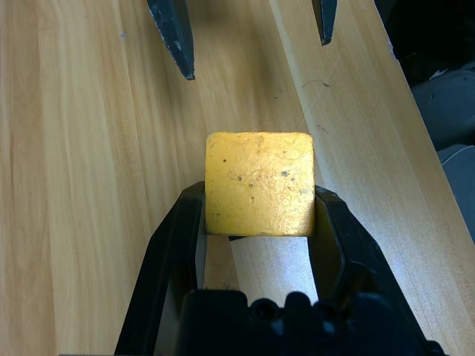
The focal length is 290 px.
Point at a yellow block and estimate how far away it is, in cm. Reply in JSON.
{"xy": [260, 185], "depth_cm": 10.8}
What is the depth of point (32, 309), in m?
0.22
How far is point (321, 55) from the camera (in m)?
0.26
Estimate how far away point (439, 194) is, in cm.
22.1
